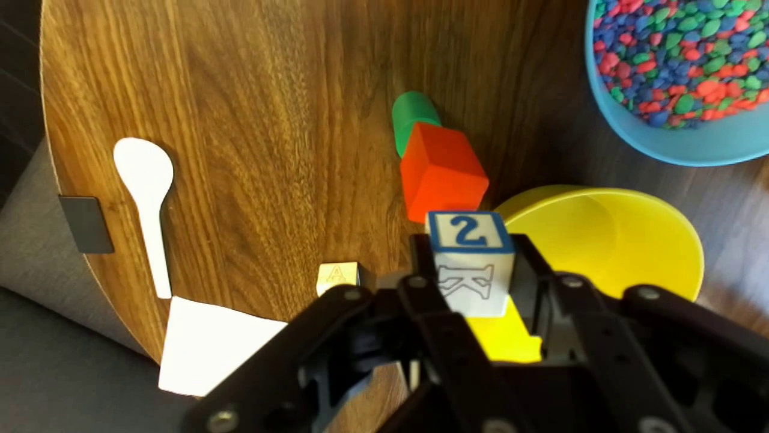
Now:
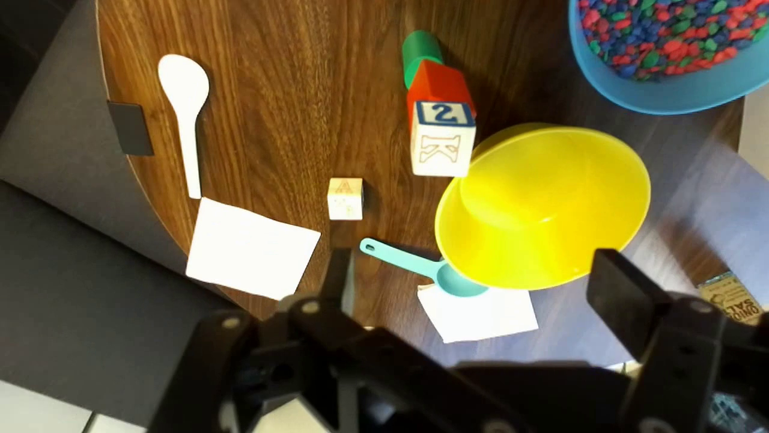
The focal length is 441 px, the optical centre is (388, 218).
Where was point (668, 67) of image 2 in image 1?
[705, 111]
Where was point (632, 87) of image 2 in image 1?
[665, 136]
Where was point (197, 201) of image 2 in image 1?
[167, 301]
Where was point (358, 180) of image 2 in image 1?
[352, 265]
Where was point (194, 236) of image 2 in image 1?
[166, 343]
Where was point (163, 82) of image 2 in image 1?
[120, 170]
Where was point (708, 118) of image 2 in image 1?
[752, 163]
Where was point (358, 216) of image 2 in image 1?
hidden
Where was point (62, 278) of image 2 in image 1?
[43, 383]
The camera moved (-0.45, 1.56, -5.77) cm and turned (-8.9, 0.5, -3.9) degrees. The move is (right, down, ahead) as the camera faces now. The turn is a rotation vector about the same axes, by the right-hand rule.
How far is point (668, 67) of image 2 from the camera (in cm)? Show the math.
Match in image 1: (705, 111)
Lens distortion: small
Without the rotation = (705, 111) rotated by (8.9, -0.5, 3.9) degrees = (723, 59)
Disparity in x = 723 − 668 = 55 px
Pixels from centre = 723 − 388 = 335 px
Depth = (focal length × move right − pixels from centre × move ahead) / disparity = (441 × (-0.45) − 335 × (-5.77)) / 55 = (-198.45 − (-1932.95)) / 55 = 1734.5 / 55 = 31.5 cm
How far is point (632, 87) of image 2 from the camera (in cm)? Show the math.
Match in image 1: (665, 136)
Lens distortion: small
Without the rotation = (665, 136) rotated by (8.9, -0.5, 3.9) degrees = (678, 83)
Disparity in x = 678 − 632 = 46 px
Pixels from centre = 678 − 388 = 290 px
Depth = (focal length × move right − pixels from centre × move ahead) / disparity = (441 × (-0.45) − 290 × (-5.77)) / 46 = (-198.45 − (-1673.3)) / 46 = 1474.85 / 46 = 32.1 cm
